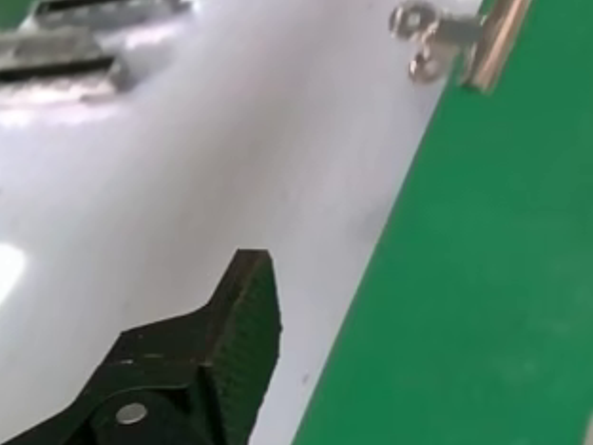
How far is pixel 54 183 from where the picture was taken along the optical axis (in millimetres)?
534

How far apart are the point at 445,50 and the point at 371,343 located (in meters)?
0.153

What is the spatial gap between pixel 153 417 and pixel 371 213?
1.091 ft

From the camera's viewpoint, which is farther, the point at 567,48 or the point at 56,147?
the point at 56,147

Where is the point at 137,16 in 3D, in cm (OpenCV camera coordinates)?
(-10.5, -14.2, 60.3)

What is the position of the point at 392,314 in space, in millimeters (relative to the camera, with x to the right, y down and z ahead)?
(36, 34, 301)

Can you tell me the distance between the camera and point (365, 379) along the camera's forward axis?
0.289 metres

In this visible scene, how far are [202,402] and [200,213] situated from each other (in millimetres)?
356

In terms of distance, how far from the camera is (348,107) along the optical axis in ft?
1.630

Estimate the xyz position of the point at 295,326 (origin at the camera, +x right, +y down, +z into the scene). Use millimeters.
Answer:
(1, 50, 411)

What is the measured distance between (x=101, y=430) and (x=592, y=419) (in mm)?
180

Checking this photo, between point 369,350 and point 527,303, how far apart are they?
59 mm

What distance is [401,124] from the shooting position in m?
0.474

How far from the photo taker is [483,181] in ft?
1.061

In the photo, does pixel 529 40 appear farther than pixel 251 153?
No

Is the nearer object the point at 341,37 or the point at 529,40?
the point at 529,40

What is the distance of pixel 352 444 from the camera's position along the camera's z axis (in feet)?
0.906

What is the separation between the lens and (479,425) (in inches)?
10.34

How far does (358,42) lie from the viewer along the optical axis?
0.532 m

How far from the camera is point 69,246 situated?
498 mm

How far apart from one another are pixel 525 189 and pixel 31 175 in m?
0.339
